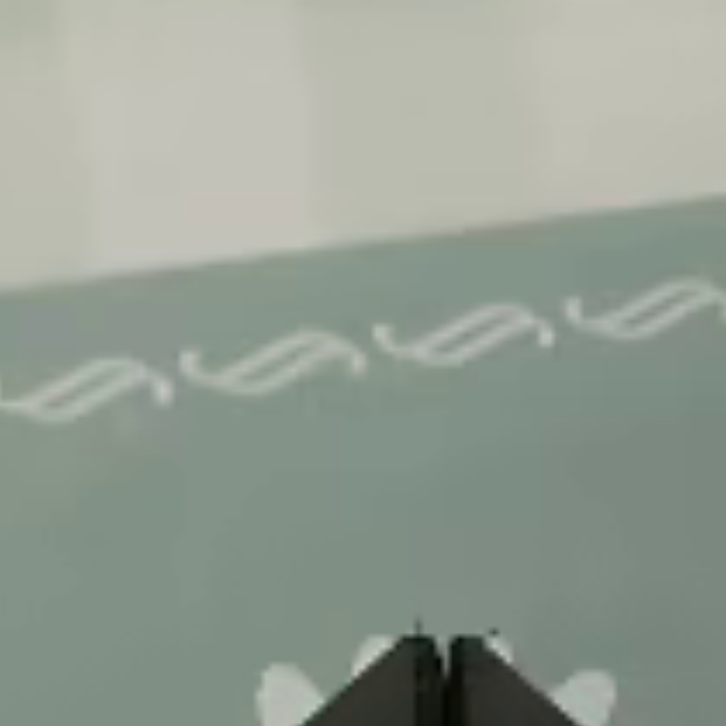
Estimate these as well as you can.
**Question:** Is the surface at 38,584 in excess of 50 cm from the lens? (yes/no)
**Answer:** No.

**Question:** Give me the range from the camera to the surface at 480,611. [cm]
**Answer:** About 31.2 cm.

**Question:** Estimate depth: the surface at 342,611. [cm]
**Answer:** 30.9 cm or so.

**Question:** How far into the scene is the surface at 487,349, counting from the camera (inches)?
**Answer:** It's roughly 11.9 in from the lens.

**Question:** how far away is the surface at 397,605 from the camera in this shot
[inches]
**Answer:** Roughly 12.2 in from the viewpoint.

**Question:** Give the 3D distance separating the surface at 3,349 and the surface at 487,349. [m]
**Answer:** They're about 0.086 m apart.

